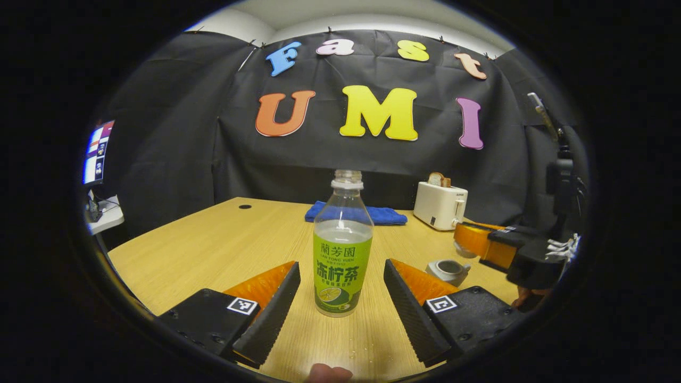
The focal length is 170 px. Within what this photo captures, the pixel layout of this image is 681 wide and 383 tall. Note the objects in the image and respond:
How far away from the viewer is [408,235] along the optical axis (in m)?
0.432

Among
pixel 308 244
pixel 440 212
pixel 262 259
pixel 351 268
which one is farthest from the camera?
pixel 440 212

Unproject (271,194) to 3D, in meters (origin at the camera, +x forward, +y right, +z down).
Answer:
(0.729, -0.316, -0.003)

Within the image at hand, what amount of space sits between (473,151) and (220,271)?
3.341 ft

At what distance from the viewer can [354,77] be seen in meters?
0.613

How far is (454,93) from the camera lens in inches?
22.38

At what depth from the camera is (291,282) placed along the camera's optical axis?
0.116m

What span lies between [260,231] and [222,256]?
0.513ft

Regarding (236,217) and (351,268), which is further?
(236,217)

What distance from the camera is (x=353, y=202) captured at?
14.4 centimetres

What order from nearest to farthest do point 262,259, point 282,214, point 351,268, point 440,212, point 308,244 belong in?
1. point 351,268
2. point 262,259
3. point 308,244
4. point 440,212
5. point 282,214

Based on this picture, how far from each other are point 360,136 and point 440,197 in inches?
15.83

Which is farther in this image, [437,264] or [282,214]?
[282,214]

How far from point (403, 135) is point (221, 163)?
2.891ft

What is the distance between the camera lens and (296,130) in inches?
26.69

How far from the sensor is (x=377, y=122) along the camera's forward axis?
628 mm

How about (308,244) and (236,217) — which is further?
(236,217)

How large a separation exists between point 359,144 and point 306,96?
37.4 centimetres

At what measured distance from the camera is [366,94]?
61.3 centimetres

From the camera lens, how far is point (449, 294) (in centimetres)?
6.9

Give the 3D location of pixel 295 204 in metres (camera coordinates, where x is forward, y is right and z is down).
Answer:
(0.697, -0.189, 0.046)

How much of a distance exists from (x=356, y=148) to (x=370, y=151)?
0.055m

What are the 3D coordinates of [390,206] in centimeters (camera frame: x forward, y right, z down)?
(69.0, 20.8, 5.6)
